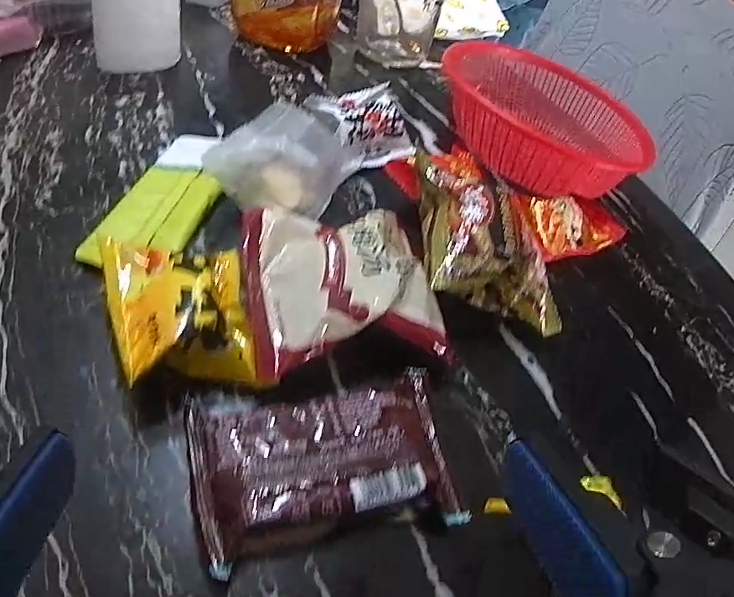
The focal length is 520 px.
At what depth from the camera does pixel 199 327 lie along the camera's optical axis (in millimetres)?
184

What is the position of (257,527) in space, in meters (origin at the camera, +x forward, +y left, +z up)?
(0.152, 0.033, -0.074)

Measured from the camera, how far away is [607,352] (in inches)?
10.63

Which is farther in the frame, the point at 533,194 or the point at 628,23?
the point at 628,23

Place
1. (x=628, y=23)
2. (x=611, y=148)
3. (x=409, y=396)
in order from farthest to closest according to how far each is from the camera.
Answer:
(x=628, y=23) > (x=611, y=148) > (x=409, y=396)

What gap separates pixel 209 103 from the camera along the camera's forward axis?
0.354 metres

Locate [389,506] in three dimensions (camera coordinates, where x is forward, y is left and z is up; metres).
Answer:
(0.170, -0.010, -0.072)

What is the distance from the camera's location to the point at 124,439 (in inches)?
7.11

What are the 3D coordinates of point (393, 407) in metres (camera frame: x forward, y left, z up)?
(0.193, -0.011, -0.041)

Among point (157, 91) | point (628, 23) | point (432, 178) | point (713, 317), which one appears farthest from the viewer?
point (628, 23)

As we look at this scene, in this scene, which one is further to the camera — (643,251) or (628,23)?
(628,23)

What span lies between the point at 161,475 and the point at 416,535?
10.0cm

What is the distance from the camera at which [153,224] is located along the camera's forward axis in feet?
0.812

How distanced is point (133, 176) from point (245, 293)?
0.139 meters

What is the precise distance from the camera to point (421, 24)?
42.9 cm

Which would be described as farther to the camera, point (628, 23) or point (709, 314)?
point (628, 23)

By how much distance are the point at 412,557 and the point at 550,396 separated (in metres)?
0.108

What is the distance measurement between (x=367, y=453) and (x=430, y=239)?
0.104m

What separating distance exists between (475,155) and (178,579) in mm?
326

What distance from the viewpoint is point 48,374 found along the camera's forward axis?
188mm

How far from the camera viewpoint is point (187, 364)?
0.196m

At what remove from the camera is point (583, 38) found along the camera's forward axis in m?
0.662

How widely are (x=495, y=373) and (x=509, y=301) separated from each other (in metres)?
0.037
